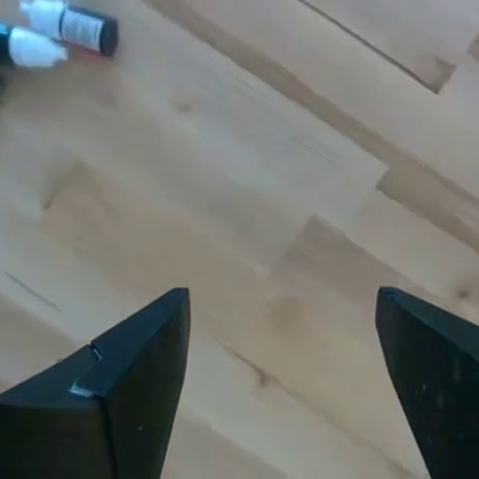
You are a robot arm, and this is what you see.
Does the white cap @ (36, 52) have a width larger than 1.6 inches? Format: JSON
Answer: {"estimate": false}
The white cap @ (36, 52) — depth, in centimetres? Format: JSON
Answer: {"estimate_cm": 21.4}
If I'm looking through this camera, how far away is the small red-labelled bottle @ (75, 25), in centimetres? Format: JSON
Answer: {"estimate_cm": 21.5}
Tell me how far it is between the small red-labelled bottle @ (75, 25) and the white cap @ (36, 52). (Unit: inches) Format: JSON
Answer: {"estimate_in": 0.9}
